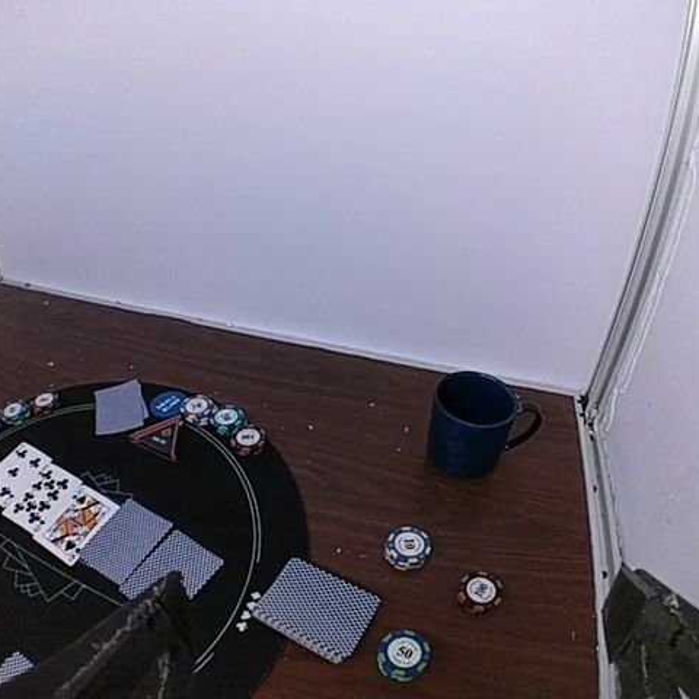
> how much further does the gripper need to advance to be level with the dark blue cup at (478, 436)
Options: 179 millimeters | 642 millimeters | 339 millimeters | 95 millimeters
339 millimeters
> left/right distance from the fingertips to the dark blue cup at (478, 436)
Options: left 78 millimeters | right 78 millimeters
right 78 millimeters
